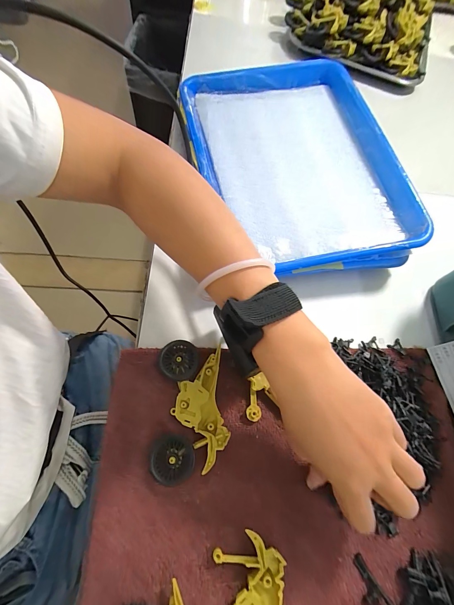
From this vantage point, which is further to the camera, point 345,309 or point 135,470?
point 345,309

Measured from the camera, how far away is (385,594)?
0.214 m

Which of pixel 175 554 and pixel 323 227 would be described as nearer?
pixel 175 554

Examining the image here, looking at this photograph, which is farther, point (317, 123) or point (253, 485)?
point (317, 123)

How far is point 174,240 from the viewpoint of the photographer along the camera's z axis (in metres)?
0.216

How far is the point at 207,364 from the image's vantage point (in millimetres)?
261

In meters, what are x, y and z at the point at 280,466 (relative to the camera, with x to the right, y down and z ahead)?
(0.048, 0.147, 0.241)

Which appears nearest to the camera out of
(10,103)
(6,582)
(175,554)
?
(10,103)

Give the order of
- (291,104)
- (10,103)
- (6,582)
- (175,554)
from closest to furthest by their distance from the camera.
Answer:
(10,103)
(175,554)
(6,582)
(291,104)

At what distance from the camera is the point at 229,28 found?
1.756ft

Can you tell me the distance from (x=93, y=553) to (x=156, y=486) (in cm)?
6.0

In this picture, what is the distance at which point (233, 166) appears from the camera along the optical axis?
0.364m

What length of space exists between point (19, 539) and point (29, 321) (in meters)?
0.244

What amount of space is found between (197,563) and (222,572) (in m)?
0.020

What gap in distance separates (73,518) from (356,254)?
454 millimetres

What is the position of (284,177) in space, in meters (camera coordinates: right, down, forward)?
(0.074, -0.162, 0.349)

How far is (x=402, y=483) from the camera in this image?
18.3 centimetres

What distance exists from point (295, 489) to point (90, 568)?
169mm

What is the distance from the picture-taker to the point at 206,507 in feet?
0.740

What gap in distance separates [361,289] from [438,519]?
0.748 feet

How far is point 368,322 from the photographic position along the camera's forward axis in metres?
0.313

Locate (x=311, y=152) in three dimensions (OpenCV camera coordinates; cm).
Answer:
(11.3, -20.2, 36.4)

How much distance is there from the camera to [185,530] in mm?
218
